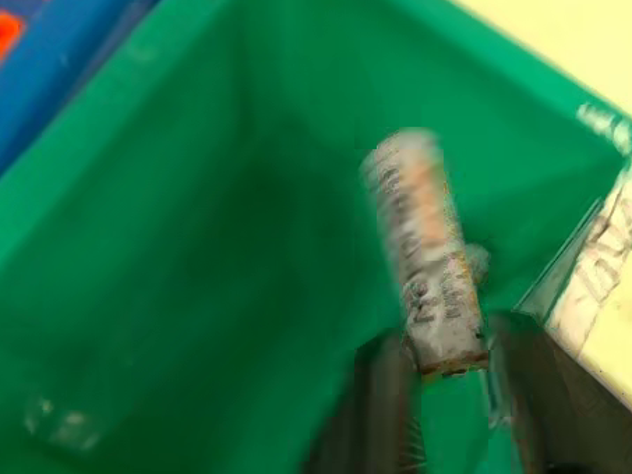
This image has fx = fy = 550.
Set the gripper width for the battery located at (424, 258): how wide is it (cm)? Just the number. 1.5
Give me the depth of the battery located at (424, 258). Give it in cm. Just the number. 10.4
